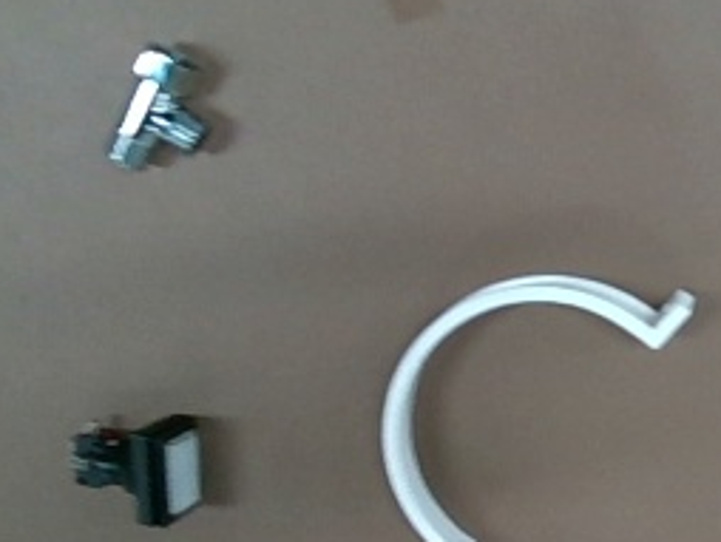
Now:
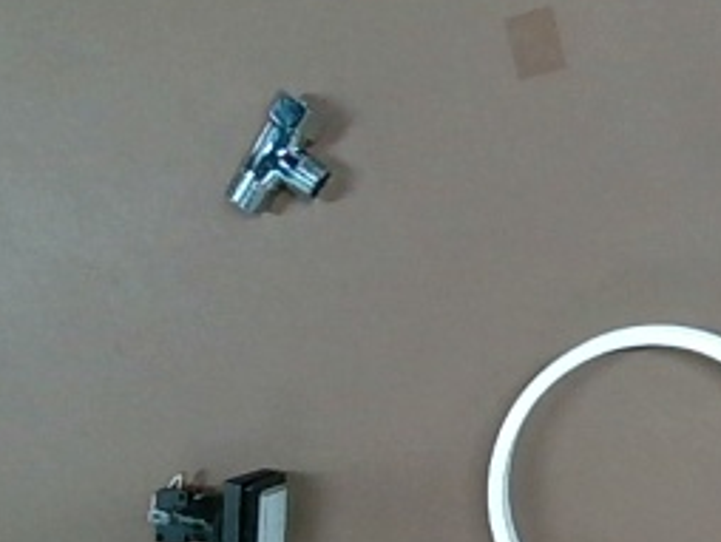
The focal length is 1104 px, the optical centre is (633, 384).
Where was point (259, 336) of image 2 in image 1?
[156, 288]
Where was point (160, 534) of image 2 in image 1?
[80, 478]
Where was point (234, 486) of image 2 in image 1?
[141, 438]
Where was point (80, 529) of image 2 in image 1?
[6, 470]
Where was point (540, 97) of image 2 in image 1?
[418, 43]
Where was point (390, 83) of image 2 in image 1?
[263, 31]
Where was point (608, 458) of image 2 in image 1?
[504, 404]
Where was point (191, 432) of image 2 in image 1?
[100, 380]
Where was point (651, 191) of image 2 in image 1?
[536, 140]
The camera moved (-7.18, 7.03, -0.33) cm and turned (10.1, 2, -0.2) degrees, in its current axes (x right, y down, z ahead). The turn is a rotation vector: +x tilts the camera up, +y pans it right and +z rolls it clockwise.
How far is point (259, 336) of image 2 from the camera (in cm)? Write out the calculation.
Match in image 1: (156, 288)
Lens distortion: small
Corrected for the turn = (156, 288) rotated by (-10.1, -2, 0.2) degrees = (109, 481)
Disparity in x = 109 - 259 = -150 px
Pixels from centre = 109 - 633 = -524 px
Depth = (focal length * move right - pixels from centre * move ahead) / disparity = (1104 * (-7.18) - (-524) * (-0.33)) / (-150) = (-7926.72 - 172.92) / (-150) = -8099.64 / (-150) = 54.0 cm
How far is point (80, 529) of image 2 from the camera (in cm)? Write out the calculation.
Match in image 1: (6, 470)
Lens distortion: small
Corrected for the turn = (6, 470) rotated by (-10.1, -2, 0.2) degrees = (-67, 672)
Disparity in x = -67 - 80 = -147 px
Pixels from centre = -67 - 633 = -700 px
Depth = (focal length * move right - pixels from centre * move ahead) / disparity = (1104 * (-7.18) - (-700) * (-0.33)) / (-147) = (-7926.72 - 231) / (-147) = -8157.72 / (-147) = 55.5 cm
